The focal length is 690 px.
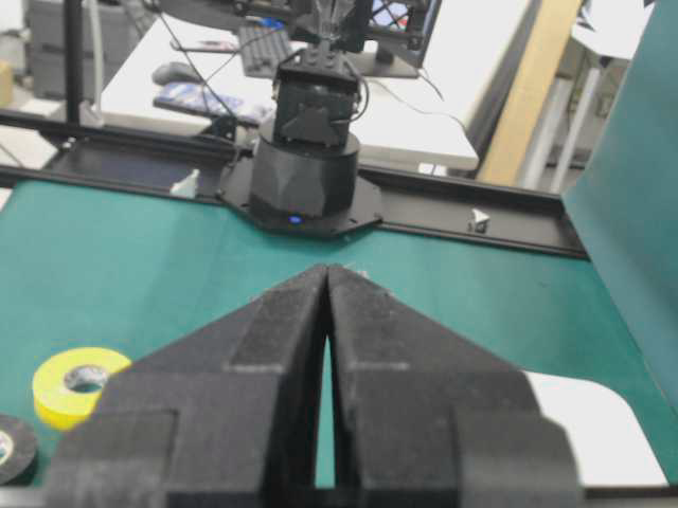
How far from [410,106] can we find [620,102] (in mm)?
628

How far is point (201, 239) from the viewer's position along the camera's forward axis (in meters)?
0.716

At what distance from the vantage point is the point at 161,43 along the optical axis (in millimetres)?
1417

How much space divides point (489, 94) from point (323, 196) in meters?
2.000

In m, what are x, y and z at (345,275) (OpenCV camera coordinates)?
(0.002, 0.002, 0.146)

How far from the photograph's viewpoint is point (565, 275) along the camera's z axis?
30.98 inches

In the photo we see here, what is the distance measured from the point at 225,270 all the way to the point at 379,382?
0.603 metres

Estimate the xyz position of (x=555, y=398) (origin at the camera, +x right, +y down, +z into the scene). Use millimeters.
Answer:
(176, 108, 553)

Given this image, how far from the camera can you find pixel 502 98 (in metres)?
2.583

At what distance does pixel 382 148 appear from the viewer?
46.81 inches

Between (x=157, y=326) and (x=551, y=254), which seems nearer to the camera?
(x=157, y=326)

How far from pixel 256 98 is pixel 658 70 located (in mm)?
690

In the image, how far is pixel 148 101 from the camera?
115.8 cm

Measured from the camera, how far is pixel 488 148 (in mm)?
2660

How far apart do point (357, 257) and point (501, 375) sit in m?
0.656

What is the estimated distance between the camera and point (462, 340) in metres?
0.102

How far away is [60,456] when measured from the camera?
0.076 m

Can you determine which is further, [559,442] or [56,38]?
[56,38]

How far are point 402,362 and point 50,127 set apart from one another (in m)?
0.913

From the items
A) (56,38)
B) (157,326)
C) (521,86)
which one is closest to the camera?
(157,326)

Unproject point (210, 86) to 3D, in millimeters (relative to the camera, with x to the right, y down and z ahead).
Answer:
(-205, -289, 1115)

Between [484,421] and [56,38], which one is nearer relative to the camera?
[484,421]

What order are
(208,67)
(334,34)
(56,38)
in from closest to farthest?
(334,34)
(208,67)
(56,38)
